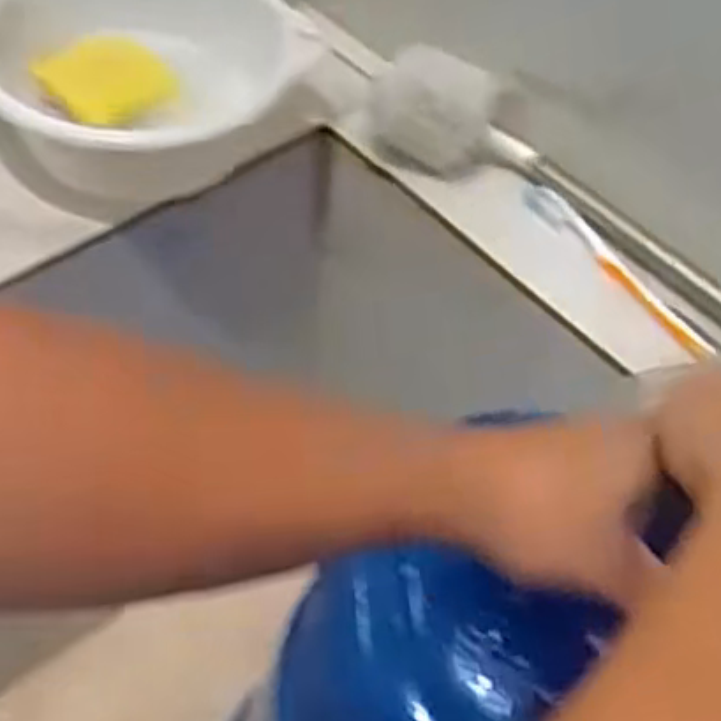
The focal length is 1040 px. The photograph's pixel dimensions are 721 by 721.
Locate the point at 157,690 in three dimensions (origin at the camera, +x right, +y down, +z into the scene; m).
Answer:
(-0.169, 0.274, 0.869)

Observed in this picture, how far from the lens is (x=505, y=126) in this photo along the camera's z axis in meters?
0.69

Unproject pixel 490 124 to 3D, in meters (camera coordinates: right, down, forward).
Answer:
(0.087, -0.157, 0.695)

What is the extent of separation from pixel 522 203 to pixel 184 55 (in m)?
0.26

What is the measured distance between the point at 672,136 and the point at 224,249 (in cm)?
30.6

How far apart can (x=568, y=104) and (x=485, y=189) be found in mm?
82

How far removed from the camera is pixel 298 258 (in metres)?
0.75

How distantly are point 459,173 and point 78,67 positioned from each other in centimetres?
27.4

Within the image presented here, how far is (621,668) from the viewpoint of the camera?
267 mm

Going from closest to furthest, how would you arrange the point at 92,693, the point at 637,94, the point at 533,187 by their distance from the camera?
the point at 637,94 → the point at 533,187 → the point at 92,693

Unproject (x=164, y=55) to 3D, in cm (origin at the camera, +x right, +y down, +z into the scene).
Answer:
(-13.9, -21.6, 73.4)

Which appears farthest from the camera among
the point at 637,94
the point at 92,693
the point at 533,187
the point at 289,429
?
the point at 92,693

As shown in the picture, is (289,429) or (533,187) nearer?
(289,429)

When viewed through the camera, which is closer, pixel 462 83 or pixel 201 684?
pixel 462 83

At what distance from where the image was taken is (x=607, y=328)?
0.68m

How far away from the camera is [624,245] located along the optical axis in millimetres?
692

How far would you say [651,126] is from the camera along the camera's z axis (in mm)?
649

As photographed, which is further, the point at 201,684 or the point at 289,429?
the point at 201,684

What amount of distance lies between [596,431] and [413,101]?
351 millimetres

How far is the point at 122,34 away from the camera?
71.7 centimetres

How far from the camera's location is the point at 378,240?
73.3 centimetres

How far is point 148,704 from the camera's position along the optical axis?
0.86 meters

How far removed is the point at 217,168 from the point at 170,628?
1.359ft
